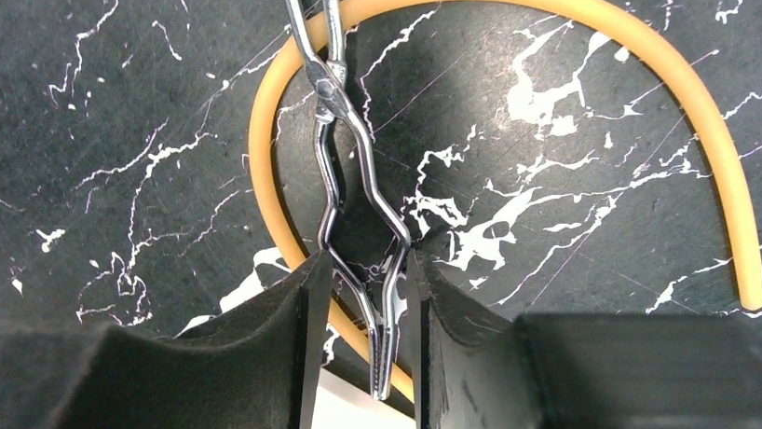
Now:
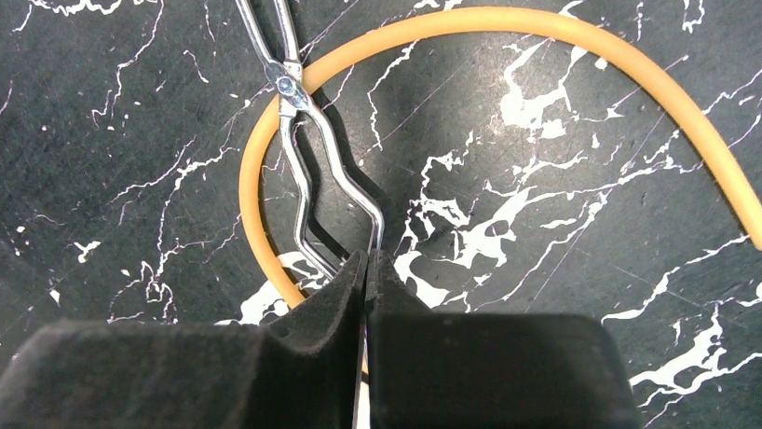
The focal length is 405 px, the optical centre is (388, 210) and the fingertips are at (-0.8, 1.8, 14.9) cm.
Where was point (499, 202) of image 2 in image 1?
[500, 203]
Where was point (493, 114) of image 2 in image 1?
[499, 107]
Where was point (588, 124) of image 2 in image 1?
[602, 122]
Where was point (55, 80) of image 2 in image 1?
[5, 49]
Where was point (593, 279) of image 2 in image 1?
[595, 285]
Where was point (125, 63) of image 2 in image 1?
[85, 33]
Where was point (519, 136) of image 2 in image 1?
[526, 132]
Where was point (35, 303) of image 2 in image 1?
out of view
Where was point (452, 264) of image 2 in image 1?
[446, 265]
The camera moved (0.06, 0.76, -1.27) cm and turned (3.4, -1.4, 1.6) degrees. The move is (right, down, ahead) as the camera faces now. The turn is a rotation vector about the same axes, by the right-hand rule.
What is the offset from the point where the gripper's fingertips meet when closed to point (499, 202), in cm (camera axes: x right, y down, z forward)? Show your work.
In image 1: (500, 203)
Lens distortion: small
Without the rotation = (500, 203) rotated by (-3.4, 1.4, -1.6) degrees = (511, 224)
Shift in y = 224 − 202 = 22 px
Pixels from centre = 224 − 210 = 14 px
Depth = (focal length × move down − pixels from centre × move ahead) / shift = (405 × 0.76 − 14 × (-1.27)) / 22 = (307.8 − (-17.78)) / 22 = 325.58 / 22 = 14.8 cm
Right of the camera = (x − centre x) × depth / focal length = (499 − 388) × 14.8 / 405 = 4.1 cm
Down from the camera = (y − centre y) × depth / focal length = (202 − 210) × 14.8 / 405 = -0.3 cm
Offset = (right, down, depth) − fingertips = (4.1, -0.3, 14.8) − (-0.8, 1.8, 14.9) = (4.9, -2.1, -0.1) cm
Between the fingers? maybe
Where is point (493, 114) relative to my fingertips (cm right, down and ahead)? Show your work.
In image 1: (499, 107)
Lens distortion: small
Without the rotation = (499, 107) rotated by (-3.4, 1.4, -1.6) degrees = (506, 128)
Shift in y = 128 − 114 = 14 px
Pixels from centre = 128 − 210 = -82 px
Depth = (focal length × move down − pixels from centre × move ahead) / shift = (405 × 0.76 − (-82) × (-1.27)) / 14 = (307.8 − 104.14) / 14 = 203.66 / 14 = 14.5 cm
Right of the camera = (x − centre x) × depth / focal length = (493 − 388) × 14.5 / 405 = 3.8 cm
Down from the camera = (y − centre y) × depth / focal length = (114 − 210) × 14.5 / 405 = -3.4 cm
Offset = (right, down, depth) − fingertips = (3.8, -3.4, 14.5) − (-0.8, 1.8, 14.9) = (4.6, -5.2, -0.4) cm
Between the fingers? no
